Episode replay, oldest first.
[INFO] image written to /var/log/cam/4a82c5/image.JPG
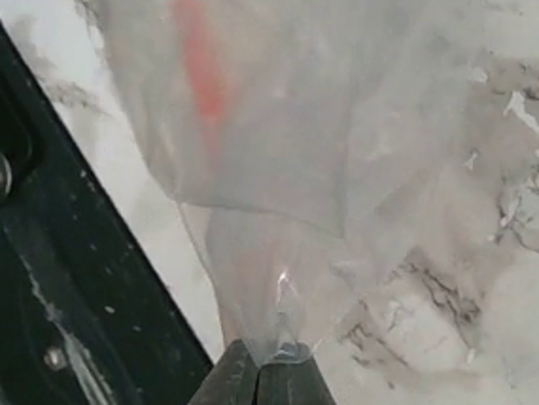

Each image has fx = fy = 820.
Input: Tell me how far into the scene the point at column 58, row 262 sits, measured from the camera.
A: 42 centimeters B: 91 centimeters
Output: A
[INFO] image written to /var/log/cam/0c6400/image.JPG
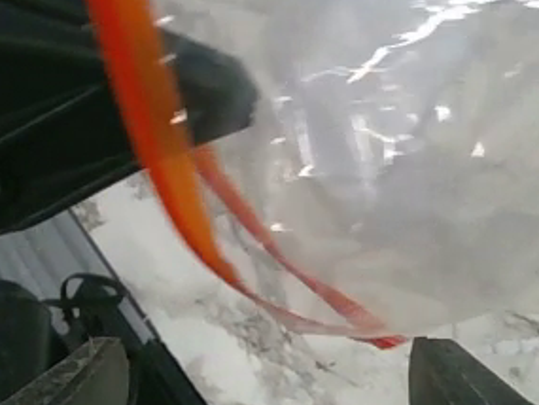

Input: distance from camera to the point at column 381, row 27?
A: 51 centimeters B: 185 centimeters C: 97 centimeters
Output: A
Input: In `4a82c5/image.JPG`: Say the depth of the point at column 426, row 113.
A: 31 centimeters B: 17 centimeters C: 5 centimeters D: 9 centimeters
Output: A
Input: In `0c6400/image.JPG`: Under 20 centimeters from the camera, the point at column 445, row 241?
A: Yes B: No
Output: B
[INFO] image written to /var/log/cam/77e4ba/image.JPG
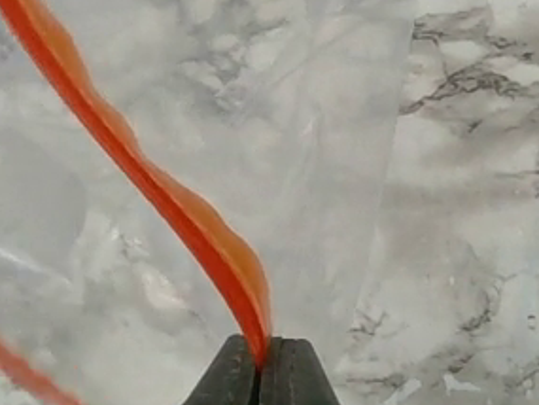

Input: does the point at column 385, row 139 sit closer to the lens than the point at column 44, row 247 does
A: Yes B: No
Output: A
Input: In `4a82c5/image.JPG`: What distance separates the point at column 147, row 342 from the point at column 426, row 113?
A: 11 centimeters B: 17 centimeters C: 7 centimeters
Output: B
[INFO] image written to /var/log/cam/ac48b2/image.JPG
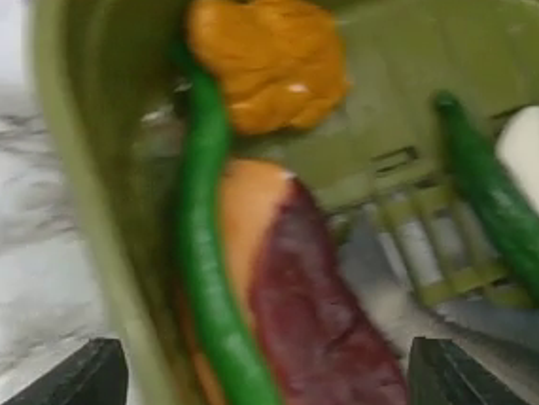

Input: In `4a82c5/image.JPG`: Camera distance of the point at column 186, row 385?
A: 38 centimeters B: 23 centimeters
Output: A
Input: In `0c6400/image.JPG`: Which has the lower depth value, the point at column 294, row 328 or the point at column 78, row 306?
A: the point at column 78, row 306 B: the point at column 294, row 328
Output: B
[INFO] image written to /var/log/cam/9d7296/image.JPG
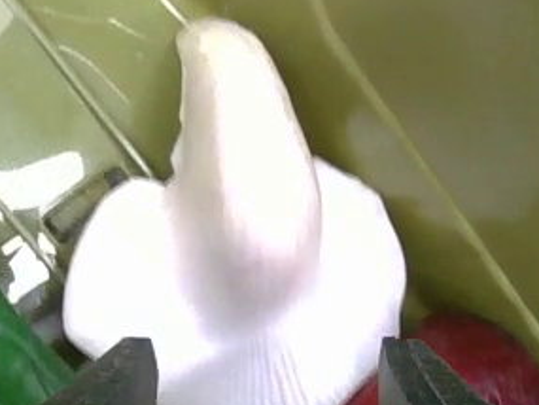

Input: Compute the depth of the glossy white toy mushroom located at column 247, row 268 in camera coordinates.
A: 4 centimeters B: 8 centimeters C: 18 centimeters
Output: C
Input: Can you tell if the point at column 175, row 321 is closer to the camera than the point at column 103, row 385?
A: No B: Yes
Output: A
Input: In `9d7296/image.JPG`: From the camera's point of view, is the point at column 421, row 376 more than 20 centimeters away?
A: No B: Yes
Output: A
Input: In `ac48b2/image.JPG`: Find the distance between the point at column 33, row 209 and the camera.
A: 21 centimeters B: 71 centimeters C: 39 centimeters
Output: C
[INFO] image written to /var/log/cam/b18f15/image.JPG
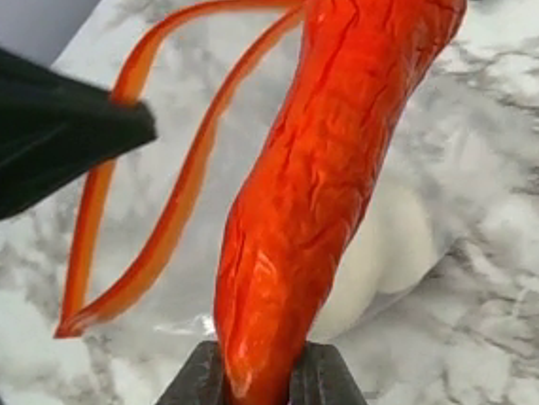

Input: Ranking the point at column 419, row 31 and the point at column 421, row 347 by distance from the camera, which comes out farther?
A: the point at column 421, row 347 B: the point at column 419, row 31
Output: A
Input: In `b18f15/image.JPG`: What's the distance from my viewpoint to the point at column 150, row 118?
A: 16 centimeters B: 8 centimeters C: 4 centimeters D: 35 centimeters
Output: D
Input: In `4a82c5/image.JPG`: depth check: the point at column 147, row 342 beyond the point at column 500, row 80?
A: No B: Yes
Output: B
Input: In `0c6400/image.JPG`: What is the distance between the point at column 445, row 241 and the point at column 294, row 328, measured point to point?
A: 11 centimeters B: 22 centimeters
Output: A
